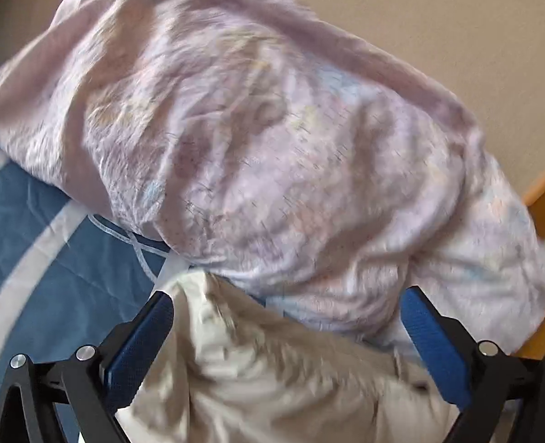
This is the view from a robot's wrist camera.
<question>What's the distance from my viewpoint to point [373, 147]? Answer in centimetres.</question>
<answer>About 26.6 centimetres.</answer>
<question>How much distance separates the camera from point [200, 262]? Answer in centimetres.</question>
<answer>Looks like 29.2 centimetres.</answer>
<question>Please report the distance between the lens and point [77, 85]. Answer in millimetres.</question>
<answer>190 millimetres.</answer>
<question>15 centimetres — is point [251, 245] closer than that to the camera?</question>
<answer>no</answer>
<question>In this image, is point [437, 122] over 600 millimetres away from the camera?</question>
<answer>no</answer>
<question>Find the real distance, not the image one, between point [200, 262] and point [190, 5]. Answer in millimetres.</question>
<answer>Somewhere around 271 millimetres.</answer>
